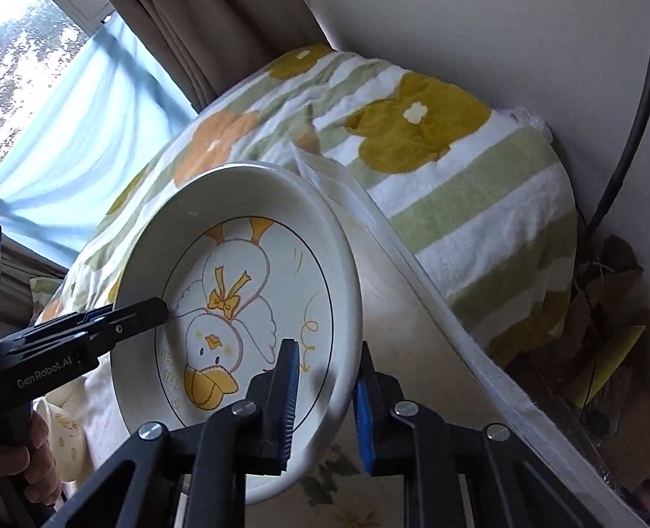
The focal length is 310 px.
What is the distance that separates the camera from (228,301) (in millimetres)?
154

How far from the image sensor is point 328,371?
0.378 ft

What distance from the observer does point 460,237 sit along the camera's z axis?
347 millimetres

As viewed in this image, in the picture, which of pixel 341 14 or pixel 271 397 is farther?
pixel 341 14

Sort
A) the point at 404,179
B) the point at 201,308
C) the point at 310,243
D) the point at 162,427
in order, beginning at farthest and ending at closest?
the point at 404,179
the point at 201,308
the point at 310,243
the point at 162,427

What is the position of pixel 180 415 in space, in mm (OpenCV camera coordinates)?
(-84, 88, 148)

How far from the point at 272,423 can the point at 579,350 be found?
2.347 ft

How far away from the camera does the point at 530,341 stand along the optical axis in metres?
0.437

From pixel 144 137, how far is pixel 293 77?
0.820m

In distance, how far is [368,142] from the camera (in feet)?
1.566

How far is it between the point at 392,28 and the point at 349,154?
52.9cm

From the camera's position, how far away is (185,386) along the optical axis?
5.97 inches

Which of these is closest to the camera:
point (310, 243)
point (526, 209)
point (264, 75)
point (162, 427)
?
point (162, 427)

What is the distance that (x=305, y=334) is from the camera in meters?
0.126

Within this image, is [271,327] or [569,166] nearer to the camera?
[271,327]

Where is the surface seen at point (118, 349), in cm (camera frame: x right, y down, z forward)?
(-13.0, 5.3, 15.5)

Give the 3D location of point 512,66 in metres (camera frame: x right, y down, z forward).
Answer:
(0.371, -0.393, 0.426)

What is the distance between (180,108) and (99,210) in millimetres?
606

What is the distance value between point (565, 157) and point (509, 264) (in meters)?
0.362

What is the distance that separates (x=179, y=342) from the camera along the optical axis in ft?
0.536

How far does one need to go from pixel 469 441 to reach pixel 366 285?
0.365ft

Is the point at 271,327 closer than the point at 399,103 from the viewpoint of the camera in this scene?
Yes

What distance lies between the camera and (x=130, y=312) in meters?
0.152
